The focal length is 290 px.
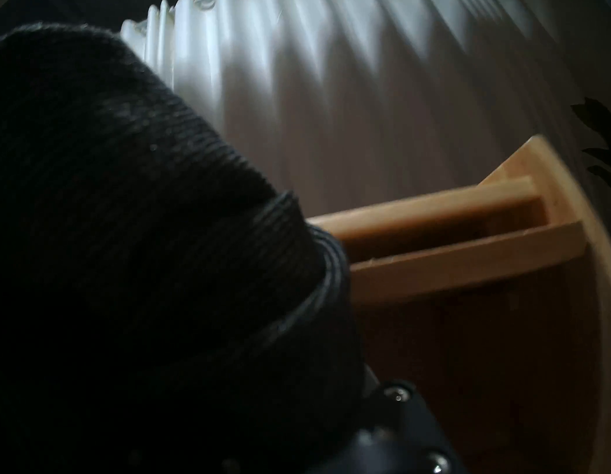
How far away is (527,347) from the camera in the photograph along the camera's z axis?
0.18 m

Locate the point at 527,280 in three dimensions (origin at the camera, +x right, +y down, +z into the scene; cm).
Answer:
(14.3, 2.7, 17.0)

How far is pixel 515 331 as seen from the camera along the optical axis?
0.630 feet

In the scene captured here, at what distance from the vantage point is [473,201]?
15.9 centimetres

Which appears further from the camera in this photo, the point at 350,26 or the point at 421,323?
the point at 350,26

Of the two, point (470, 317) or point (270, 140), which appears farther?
point (270, 140)

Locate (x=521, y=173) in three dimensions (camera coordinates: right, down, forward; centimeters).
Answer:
(12.9, -3.9, 15.9)

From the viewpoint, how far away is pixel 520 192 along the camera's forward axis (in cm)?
15.1

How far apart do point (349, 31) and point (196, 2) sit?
0.91 m

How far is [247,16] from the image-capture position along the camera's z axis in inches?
51.82

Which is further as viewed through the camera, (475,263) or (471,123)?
(471,123)

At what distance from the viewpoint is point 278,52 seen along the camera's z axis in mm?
1224

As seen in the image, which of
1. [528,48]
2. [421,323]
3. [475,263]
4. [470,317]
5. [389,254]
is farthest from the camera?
[528,48]

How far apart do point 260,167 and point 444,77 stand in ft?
2.71

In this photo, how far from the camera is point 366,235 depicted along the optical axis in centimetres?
16.5

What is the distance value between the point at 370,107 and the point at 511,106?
1.801 feet

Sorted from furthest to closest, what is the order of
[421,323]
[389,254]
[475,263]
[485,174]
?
[485,174] > [421,323] > [389,254] > [475,263]

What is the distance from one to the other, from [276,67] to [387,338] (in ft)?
4.05

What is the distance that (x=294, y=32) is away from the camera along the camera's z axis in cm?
125.0

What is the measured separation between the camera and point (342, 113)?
1119 millimetres

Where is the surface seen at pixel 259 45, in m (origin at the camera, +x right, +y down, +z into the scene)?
(-0.205, -0.899, 1.262)

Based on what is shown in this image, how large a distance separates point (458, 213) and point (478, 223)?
0.01 m

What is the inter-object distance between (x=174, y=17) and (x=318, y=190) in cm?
133.1
